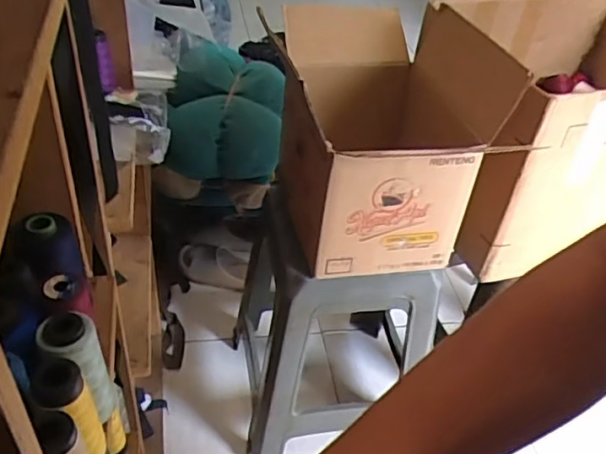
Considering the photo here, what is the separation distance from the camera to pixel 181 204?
4.753 feet

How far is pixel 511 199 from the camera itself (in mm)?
858

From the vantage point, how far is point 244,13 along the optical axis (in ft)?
7.731

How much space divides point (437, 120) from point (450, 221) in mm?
247

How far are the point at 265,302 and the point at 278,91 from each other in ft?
1.595

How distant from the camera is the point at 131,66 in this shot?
0.882 metres

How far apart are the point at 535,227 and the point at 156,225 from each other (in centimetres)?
91.5

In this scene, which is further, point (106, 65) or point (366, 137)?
point (366, 137)

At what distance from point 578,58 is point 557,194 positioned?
0.463 m

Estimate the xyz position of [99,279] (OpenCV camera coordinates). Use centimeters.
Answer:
(-21.5, 5.6, 61.9)

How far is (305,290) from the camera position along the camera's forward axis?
0.903 metres

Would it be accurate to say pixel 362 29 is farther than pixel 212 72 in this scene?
No

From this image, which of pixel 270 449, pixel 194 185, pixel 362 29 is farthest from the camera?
pixel 194 185

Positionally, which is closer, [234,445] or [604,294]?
[604,294]

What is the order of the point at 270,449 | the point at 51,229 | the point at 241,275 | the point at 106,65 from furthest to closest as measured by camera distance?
the point at 241,275
the point at 270,449
the point at 106,65
the point at 51,229

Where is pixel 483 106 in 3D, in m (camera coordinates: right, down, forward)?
(0.311, -0.208, 1.014)

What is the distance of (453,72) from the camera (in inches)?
37.79

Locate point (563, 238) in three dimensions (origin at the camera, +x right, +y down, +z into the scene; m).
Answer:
(0.411, 0.018, 0.926)

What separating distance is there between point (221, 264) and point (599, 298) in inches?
49.60

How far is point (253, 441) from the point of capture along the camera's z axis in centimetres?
112.8

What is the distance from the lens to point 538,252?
3.067ft

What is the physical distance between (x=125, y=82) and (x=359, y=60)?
1.375ft

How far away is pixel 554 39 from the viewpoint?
108.5 cm
